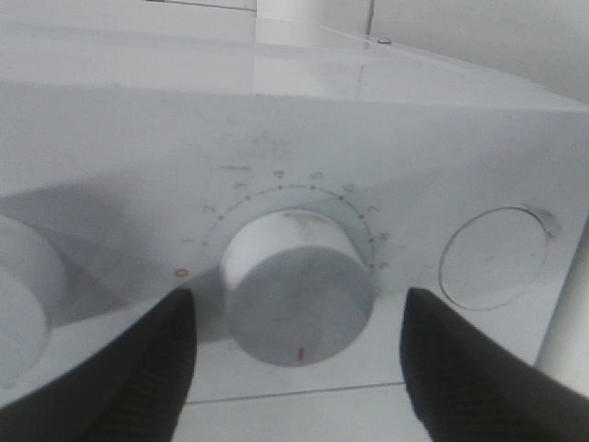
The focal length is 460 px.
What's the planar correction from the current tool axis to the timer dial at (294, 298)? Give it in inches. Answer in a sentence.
For a straight-on approach to the timer dial at (294, 298), shift the end effector 0.0 in to the left and 0.5 in up.
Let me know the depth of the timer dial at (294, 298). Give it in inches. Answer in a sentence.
The timer dial at (294, 298) sits 4.3 in from the camera.
